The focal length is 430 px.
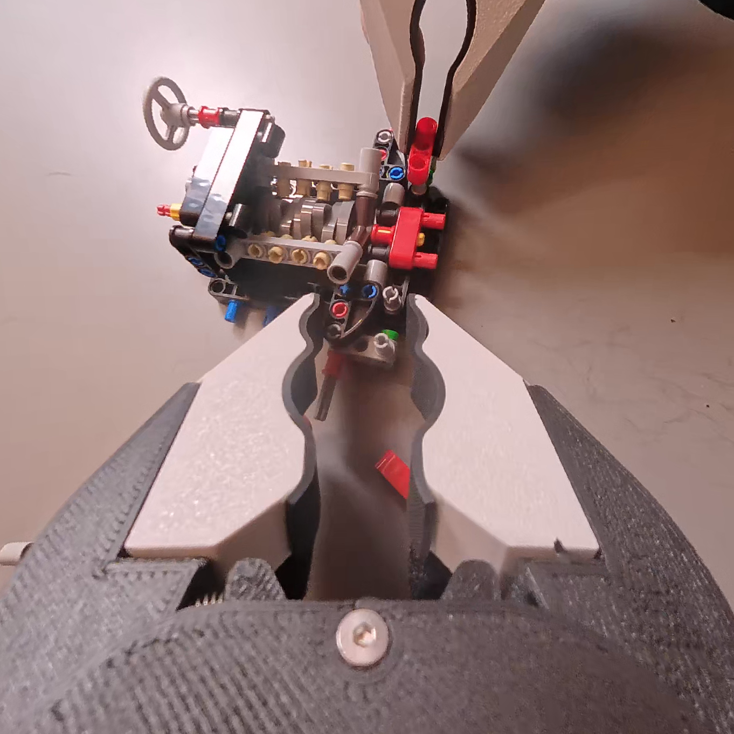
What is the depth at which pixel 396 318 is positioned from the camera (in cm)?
15.3

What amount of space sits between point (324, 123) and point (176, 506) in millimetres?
188

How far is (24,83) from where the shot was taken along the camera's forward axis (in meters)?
0.23

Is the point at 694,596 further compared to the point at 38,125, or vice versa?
the point at 38,125

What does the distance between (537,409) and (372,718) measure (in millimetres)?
61

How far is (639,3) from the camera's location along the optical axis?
0.649 ft

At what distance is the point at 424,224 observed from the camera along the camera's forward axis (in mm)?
151

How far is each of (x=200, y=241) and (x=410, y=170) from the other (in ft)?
0.24

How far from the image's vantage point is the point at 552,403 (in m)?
0.09

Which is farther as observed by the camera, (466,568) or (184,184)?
(184,184)

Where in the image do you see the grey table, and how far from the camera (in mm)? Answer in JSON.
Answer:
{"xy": [73, 47], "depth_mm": 229}

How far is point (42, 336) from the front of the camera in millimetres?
182

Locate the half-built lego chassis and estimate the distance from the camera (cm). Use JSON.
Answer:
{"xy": [296, 215], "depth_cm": 14.8}

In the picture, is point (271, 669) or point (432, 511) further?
point (432, 511)

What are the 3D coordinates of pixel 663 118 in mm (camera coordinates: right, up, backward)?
(127, 107, -180)

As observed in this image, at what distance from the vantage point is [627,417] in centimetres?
15.0

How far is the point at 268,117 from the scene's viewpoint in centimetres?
14.6

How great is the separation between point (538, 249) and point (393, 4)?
9.8 cm

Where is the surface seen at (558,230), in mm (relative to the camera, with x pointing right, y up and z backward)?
(77, 55, -171)
